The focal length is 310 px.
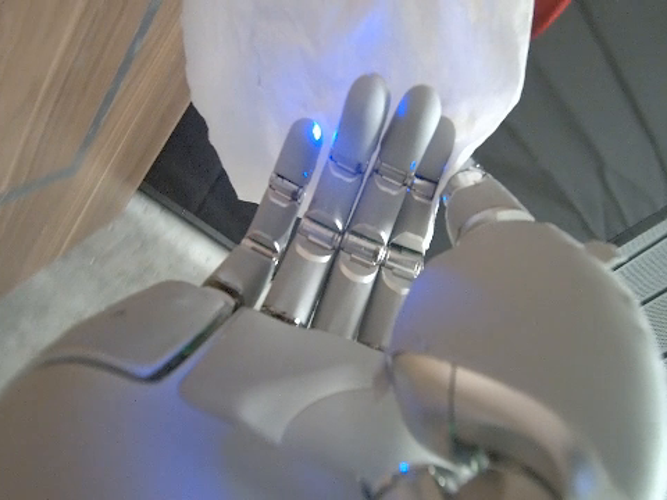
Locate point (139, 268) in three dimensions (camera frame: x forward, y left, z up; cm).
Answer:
(61.9, 36.9, -3.5)

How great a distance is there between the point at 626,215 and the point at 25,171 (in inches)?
38.71

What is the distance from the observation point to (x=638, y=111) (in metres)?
0.54

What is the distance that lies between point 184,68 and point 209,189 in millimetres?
264

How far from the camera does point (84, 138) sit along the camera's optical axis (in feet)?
1.16

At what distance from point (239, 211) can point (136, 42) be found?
40.6cm

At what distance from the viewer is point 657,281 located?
1.08 m

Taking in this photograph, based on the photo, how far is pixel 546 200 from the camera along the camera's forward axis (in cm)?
63.7

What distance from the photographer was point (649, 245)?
1.07m

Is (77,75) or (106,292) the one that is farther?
(106,292)

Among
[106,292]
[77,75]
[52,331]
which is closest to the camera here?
[77,75]

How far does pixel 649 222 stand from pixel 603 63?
14.36 inches

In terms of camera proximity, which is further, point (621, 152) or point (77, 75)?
point (621, 152)

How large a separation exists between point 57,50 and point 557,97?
687 millimetres

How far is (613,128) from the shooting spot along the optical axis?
55.7 cm

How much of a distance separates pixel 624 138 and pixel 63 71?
83.0 cm

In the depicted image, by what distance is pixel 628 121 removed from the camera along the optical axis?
1.799ft

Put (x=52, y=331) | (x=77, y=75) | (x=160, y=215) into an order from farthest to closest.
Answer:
(x=160, y=215)
(x=52, y=331)
(x=77, y=75)

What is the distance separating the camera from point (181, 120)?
2.015 ft

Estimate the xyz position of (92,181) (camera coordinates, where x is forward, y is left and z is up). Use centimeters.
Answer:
(44.4, 32.4, 8.5)

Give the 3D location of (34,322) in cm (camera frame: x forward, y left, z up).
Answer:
(45.8, 41.5, -9.5)

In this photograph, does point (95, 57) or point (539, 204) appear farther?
point (539, 204)

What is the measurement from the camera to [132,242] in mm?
643
